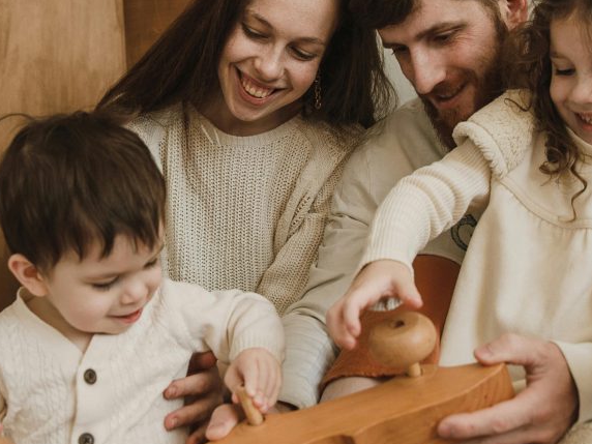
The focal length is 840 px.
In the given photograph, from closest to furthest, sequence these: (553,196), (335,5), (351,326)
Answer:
1. (351,326)
2. (553,196)
3. (335,5)

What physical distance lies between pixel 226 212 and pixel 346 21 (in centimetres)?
38

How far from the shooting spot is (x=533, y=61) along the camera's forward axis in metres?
1.11

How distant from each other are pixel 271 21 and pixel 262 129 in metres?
0.23

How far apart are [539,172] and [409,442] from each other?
1.43ft

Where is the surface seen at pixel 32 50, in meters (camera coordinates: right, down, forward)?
(-0.53, -0.35, 1.71)

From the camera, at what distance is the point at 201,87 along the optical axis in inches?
56.6

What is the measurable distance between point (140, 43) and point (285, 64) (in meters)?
0.70

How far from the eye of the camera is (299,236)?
1.40 meters

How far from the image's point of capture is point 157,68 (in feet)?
4.75

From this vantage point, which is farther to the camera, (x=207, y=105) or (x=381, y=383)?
(x=207, y=105)

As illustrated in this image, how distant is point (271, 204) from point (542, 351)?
0.62m

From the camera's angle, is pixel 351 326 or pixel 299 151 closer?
pixel 351 326

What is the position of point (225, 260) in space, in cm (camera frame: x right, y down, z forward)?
(-12, 6, 143)

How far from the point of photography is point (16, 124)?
1.67 meters

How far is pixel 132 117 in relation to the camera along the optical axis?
147 centimetres

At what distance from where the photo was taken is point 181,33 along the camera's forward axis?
1.42 metres

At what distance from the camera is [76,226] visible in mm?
906

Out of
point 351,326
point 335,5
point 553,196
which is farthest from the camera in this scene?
point 335,5

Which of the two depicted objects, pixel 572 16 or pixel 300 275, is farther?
pixel 300 275

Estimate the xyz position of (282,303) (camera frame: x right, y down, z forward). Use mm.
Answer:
(-22, 131, 1358)

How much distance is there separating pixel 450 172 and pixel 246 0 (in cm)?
45

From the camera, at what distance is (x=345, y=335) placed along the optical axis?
2.97 feet
